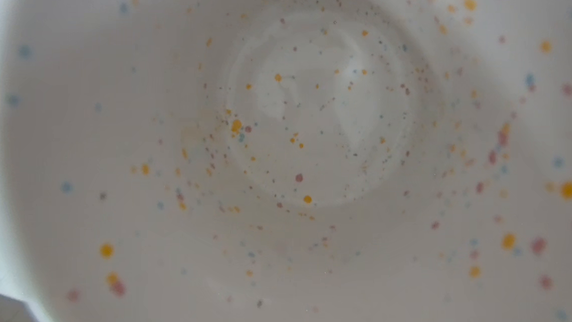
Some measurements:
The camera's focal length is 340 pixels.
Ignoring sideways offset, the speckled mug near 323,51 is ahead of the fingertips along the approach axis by 6 cm.
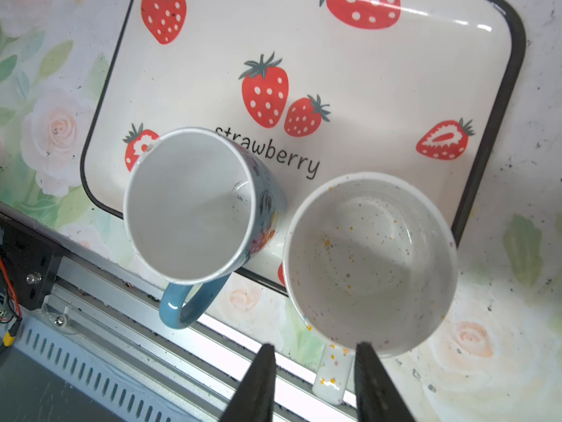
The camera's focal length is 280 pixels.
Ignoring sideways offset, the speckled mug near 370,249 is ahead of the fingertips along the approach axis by 13 cm.
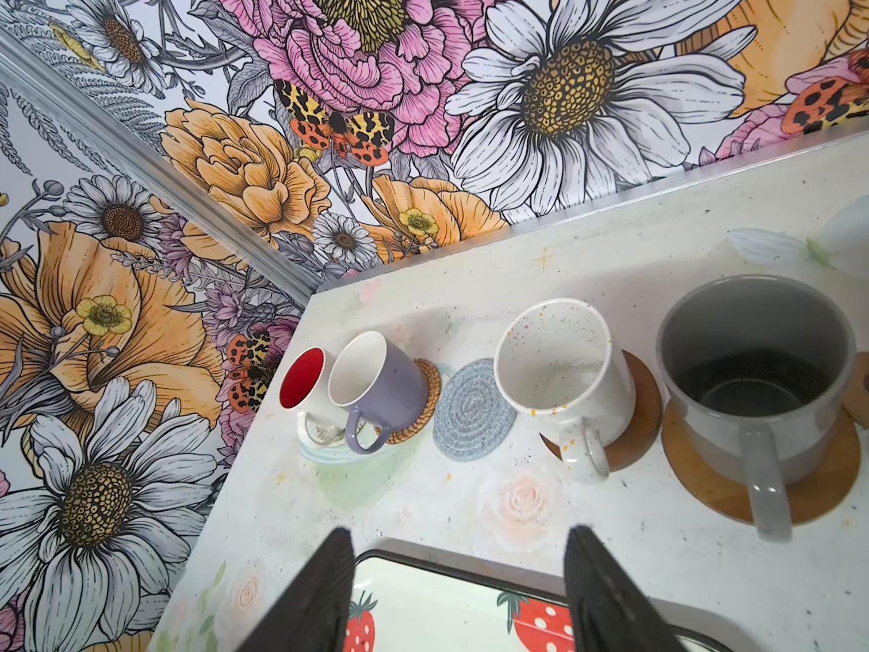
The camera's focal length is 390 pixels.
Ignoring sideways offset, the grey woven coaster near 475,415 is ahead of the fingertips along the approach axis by 27 cm.
